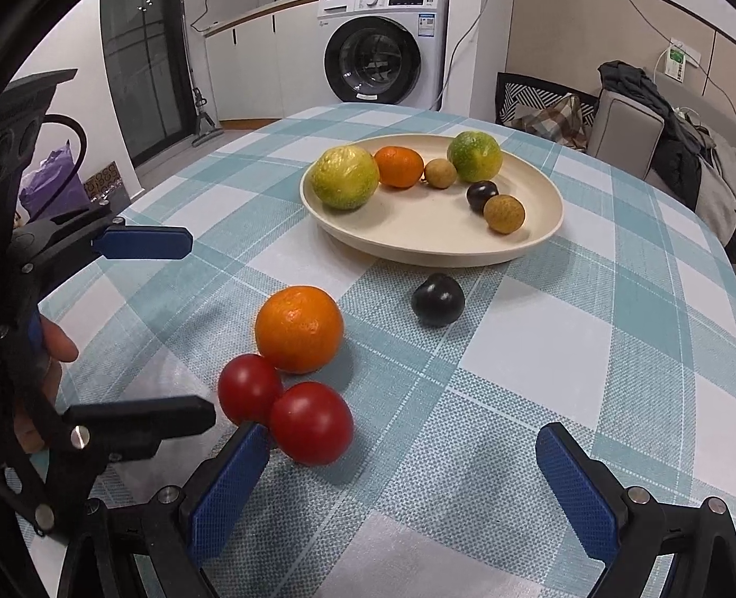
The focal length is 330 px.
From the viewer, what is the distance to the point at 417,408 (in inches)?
5.33

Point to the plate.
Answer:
(441, 246)

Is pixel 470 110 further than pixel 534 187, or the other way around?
pixel 470 110

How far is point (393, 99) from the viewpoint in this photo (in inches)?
51.48

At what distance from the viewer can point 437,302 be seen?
151 millimetres

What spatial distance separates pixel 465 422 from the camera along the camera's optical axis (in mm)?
128

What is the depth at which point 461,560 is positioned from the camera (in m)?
0.087

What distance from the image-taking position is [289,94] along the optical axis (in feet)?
5.453

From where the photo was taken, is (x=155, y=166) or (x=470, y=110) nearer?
(x=470, y=110)

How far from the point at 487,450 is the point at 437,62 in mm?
1543

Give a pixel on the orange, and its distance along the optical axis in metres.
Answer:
(299, 329), 0.133 metres

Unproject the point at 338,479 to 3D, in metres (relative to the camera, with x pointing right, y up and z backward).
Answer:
(-0.013, -0.072, -0.115)

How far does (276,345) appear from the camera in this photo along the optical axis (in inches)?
5.24

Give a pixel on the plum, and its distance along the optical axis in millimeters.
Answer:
(437,299), 151 millimeters

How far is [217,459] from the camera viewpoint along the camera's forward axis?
0.079 metres

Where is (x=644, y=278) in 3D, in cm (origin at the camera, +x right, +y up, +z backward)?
(21.9, 2.4, -19.0)

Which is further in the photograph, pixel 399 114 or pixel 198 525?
pixel 399 114

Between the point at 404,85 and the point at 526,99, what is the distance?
2.371 feet

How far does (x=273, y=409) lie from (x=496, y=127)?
1.654ft

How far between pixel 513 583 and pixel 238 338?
176mm
